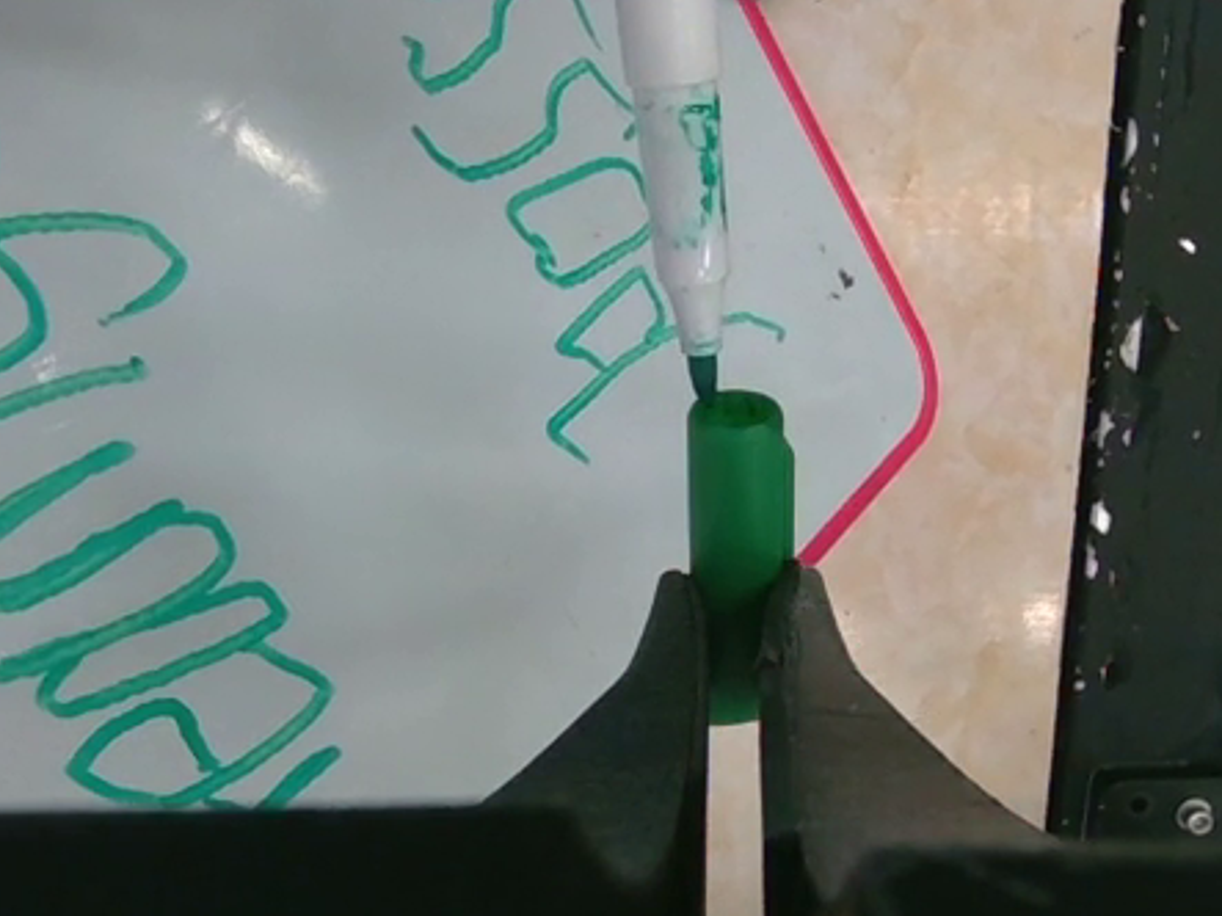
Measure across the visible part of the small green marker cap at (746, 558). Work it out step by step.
Physical size ≈ 1.2 cm
Endpoints: (690, 558), (790, 558)
Size in pixels = 790 - 690 = 100 px
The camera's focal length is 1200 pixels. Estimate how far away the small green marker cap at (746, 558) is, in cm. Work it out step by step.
Depth = focal length · physical size / size in pixels = 1200 · 1.2 / 100 = 14.4 cm
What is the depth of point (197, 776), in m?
0.208
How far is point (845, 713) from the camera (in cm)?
9.6
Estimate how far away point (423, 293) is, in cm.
25.0
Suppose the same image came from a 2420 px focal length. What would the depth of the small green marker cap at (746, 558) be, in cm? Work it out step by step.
Depth = focal length · physical size / size in pixels = 2420 · 1.2 / 100 = 29.0 cm
